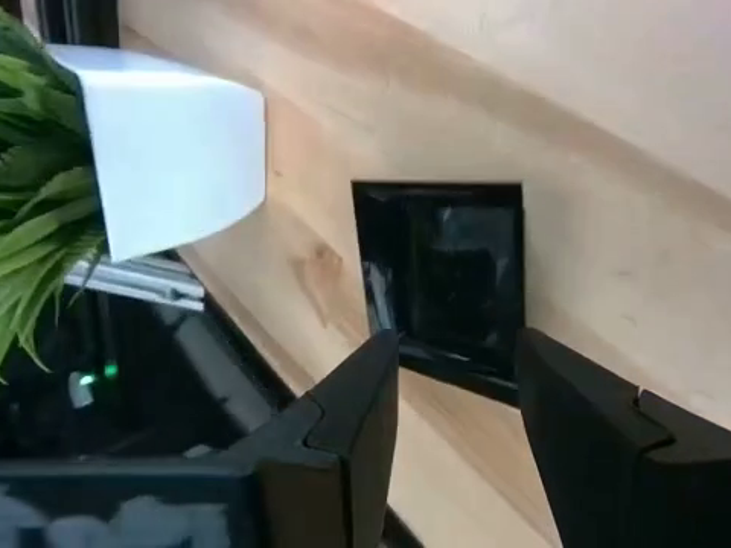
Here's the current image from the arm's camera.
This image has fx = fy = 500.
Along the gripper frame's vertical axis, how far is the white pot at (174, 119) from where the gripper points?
up: 1.8 inches
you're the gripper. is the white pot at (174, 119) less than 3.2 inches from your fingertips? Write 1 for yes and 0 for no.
0
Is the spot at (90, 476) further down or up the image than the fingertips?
down
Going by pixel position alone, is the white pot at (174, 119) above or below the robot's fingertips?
above
